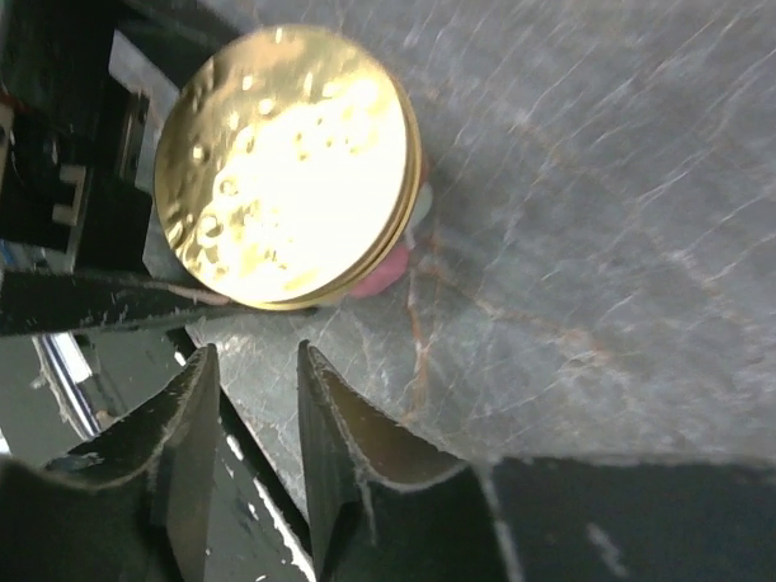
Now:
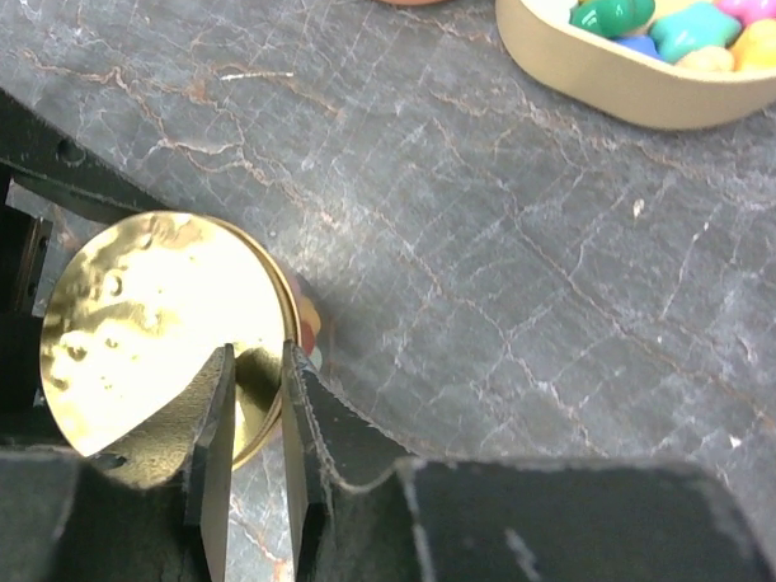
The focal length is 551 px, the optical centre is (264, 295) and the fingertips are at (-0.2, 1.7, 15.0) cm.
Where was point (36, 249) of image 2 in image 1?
[135, 123]
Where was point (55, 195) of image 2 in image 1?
[158, 40]
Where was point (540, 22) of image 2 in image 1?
out of view
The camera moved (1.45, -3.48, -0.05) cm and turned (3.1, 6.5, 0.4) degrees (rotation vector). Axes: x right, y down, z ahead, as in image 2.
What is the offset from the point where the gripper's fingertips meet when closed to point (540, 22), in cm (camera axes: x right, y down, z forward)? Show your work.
Match in image 1: out of view, so can't triangulate
Depth by eye ≈ 16.4 cm
Right of the camera = (x - centre x) * depth / focal length = (540 - 264) * 16.4 / 551 = 8.2 cm
Down from the camera = (y - centre y) * depth / focal length = (22 - 295) * 16.4 / 551 = -8.1 cm
From the fingertips = (right, down, depth) - fingertips = (8.2, -8.1, 16.4) - (-0.2, 1.7, 15.0) = (8.4, -9.8, 1.4) cm
Between the fingers? no
